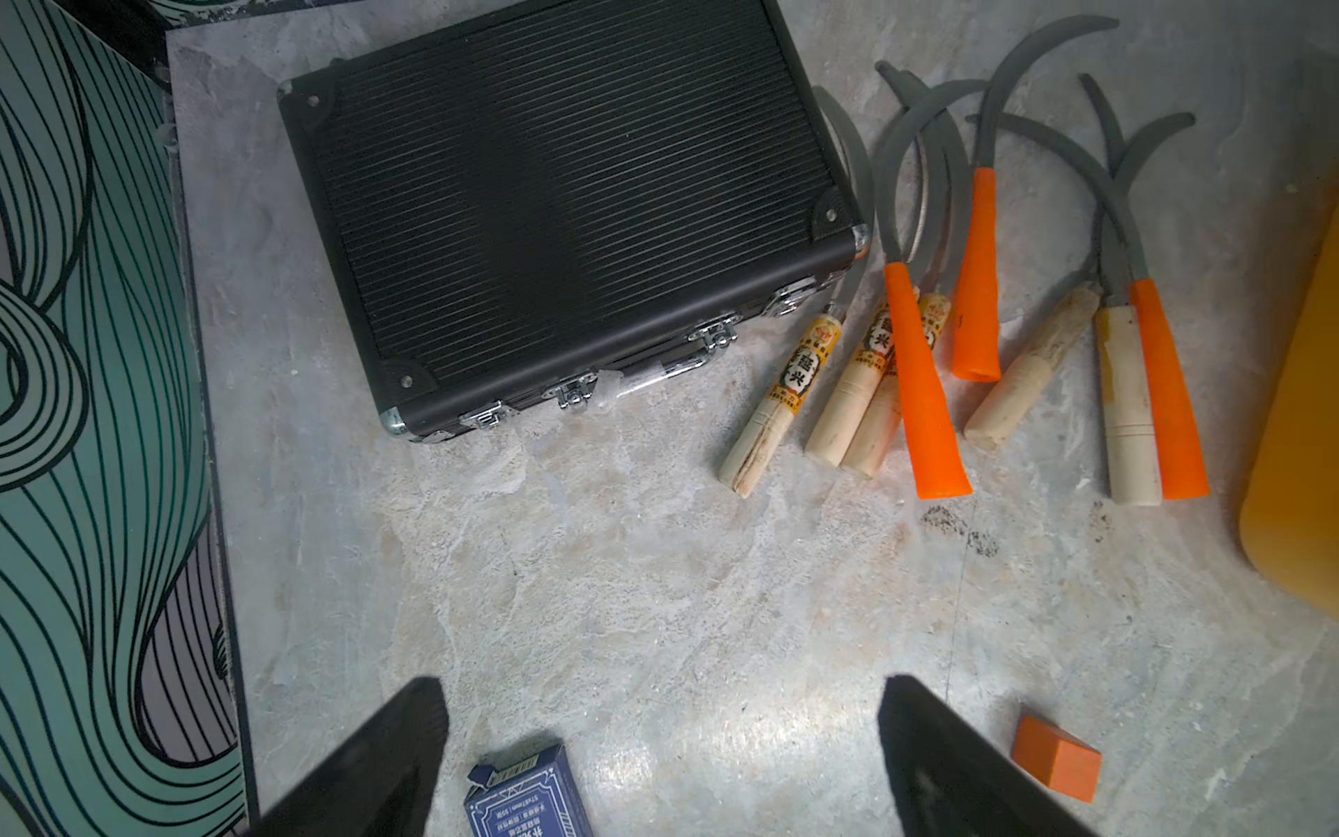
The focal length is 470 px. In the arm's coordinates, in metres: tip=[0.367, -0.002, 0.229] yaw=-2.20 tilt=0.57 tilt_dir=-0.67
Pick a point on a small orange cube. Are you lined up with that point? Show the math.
Small orange cube: at (1062, 762)
Spot straight below the gripper: (652, 543)
Offset right in the image ≈ 0.250 m
Offset up in the image ≈ -0.121 m
Image right, in the arm's axes = (cos(yaw), sin(yaw)) = (cos(-2.20), sin(-2.20)) = (-0.589, -0.808)
Image up, in the arm's axes = (-sin(yaw), cos(yaw)) = (0.808, -0.589)
Move = offset right × image right + offset up × image up = 0.250 × (-0.589, -0.808) + (-0.121) × (0.808, -0.589) = (-0.245, -0.131) m
New position = tip + move = (0.367, -0.002) + (-0.245, -0.131) = (0.122, -0.133) m
Length of the move = √((-0.245)² + (-0.131)²) = 0.278 m
Lined up (within 0.02 m)? 0.278 ≥ 0.02, so no
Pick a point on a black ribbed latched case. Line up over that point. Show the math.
Black ribbed latched case: at (574, 178)
Spot straight below the gripper: (652, 543)
Offset right in the image ≈ -0.046 m
Offset up in the image ≈ 0.200 m
Image right, in the arm's axes = (cos(yaw), sin(yaw)) = (cos(-2.20), sin(-2.20)) = (-0.589, -0.808)
Image up, in the arm's axes = (-sin(yaw), cos(yaw)) = (0.808, -0.589)
Move = offset right × image right + offset up × image up = -0.046 × (-0.589, -0.808) + 0.200 × (0.808, -0.589) = (0.189, -0.081) m
New position = tip + move = (0.367, -0.002) + (0.189, -0.081) = (0.556, -0.083) m
Length of the move = √(0.189² + (-0.081)²) = 0.206 m
Already lined up (within 0.02 m)? 0.206 ≥ 0.02, so no
